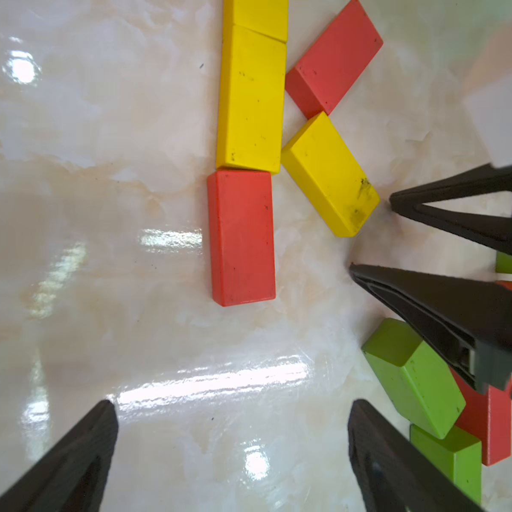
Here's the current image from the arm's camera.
Which way is the slanted red oblong block at (334,55), left or right of the gripper jaws?
=> Right.
If we only count the gripper's forward direction, how far is the slanted red oblong block at (334,55) from the fingertips?
=> 11.9 centimeters.
What's the camera depth reading for the red oblong stem block at (242,237)?
=> 13.6 centimeters.
Is the robot's tool lined up with the red oblong stem block at (242,237), allowing 1 centimeter of error? (Y/N)
=> N.
